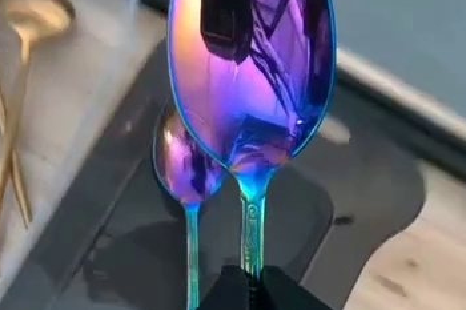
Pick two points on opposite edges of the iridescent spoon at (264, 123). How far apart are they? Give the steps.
True span ≈ 3.3 cm
Endpoints: (185, 123), (318, 123)
Span in the image = 318 - 185 = 133 px
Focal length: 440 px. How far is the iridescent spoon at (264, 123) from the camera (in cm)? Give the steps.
Distance from the camera = focal length · true span / span in the image = 440 · 3.3 / 133 = 10.9 cm
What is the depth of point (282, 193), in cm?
26.9
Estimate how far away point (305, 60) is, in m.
0.105
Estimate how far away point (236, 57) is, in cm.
10.4
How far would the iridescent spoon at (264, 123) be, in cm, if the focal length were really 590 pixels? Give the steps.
Distance from the camera = focal length · true span / span in the image = 590 · 3.3 / 133 = 14.6 cm
